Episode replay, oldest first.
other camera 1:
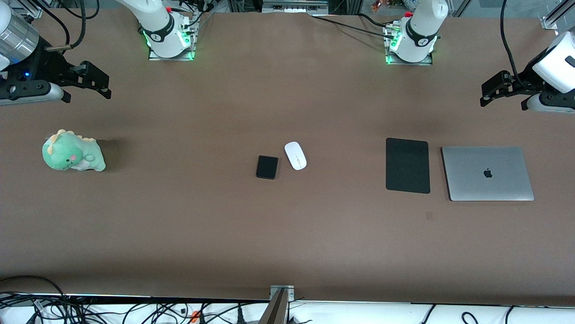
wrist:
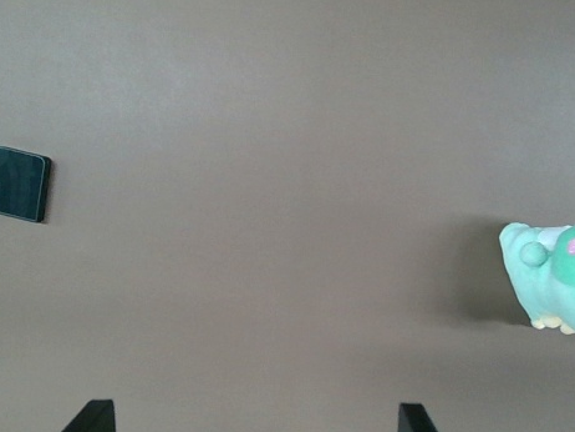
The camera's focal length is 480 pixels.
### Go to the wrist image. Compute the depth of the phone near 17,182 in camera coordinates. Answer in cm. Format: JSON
{"value_cm": 60.9}

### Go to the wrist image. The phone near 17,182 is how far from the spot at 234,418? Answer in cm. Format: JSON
{"value_cm": 41.4}

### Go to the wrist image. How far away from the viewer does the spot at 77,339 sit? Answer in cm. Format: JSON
{"value_cm": 63.9}

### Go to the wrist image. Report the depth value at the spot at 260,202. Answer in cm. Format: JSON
{"value_cm": 60.9}

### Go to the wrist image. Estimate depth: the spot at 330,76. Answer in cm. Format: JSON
{"value_cm": 58.9}

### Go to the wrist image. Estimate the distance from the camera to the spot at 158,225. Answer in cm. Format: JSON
{"value_cm": 61.9}

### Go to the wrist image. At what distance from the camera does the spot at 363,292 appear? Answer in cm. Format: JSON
{"value_cm": 61.2}

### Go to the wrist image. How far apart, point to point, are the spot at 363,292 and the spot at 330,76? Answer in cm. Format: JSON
{"value_cm": 27.0}

